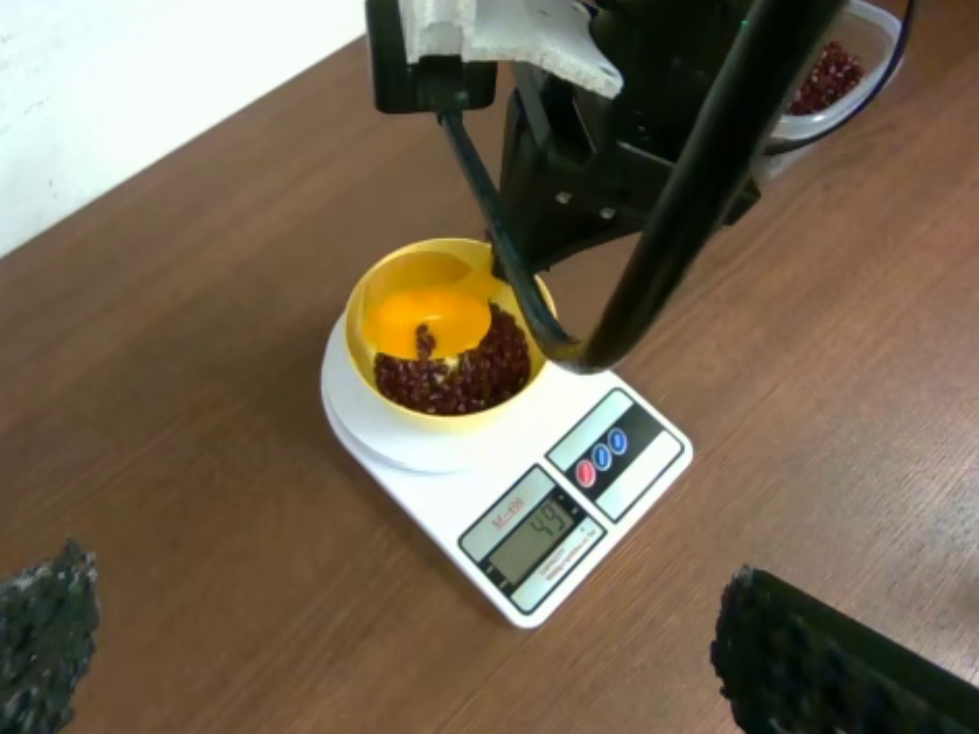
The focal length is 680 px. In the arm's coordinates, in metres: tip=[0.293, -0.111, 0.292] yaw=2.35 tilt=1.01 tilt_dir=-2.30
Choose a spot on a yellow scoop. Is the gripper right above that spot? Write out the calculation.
Yellow scoop: at (428, 289)
Where the gripper would land: (473, 725)
Offset right in the picture ≈ -0.018 m
Offset up in the picture ≈ 0.233 m
Picture right, in the arm's axes = (cos(yaw), sin(yaw)) = (cos(2.35), sin(2.35)) = (-0.703, 0.711)
Picture up, in the arm's axes = (-sin(yaw), cos(yaw)) = (-0.711, -0.703)
Move = offset right × picture right + offset up × picture up = -0.018 × (-0.703, 0.711) + 0.233 × (-0.711, -0.703) = (-0.153, -0.177) m
Goal = tip + move = (0.293, -0.111) + (-0.153, -0.177) = (0.140, -0.288) m
Length of the move = √((-0.153)² + (-0.177)²) = 0.234 m
Lined up (within 0.02 m)? 0.234 ≥ 0.02, so no
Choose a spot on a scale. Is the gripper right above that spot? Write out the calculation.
Scale: at (525, 492)
Where the gripper would land: (473, 725)
Offset right in the picture ≈ 0.035 m
Offset up in the picture ≈ 0.119 m
Picture right, in the arm's axes = (cos(yaw), sin(yaw)) = (cos(2.35), sin(2.35)) = (-0.703, 0.711)
Picture up, in the arm's axes = (-sin(yaw), cos(yaw)) = (-0.711, -0.703)
Move = offset right × picture right + offset up × picture up = 0.035 × (-0.703, 0.711) + 0.119 × (-0.711, -0.703) = (-0.109, -0.059) m
Goal = tip + move = (0.293, -0.111) + (-0.109, -0.059) = (0.184, -0.170) m
Length of the move = √((-0.109)² + (-0.059)²) = 0.124 m
Lined up (within 0.02 m)? 0.124 ≥ 0.02, so no
